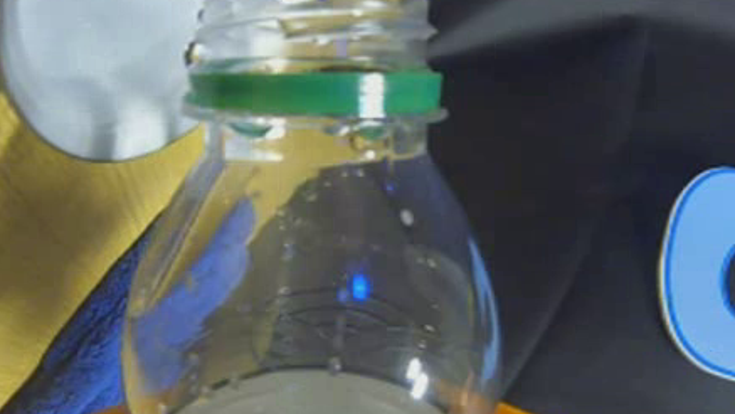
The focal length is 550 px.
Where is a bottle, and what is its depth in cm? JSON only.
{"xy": [310, 359], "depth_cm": 8.1}
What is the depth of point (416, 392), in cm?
8.2
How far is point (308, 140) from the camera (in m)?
0.079
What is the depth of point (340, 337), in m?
0.081
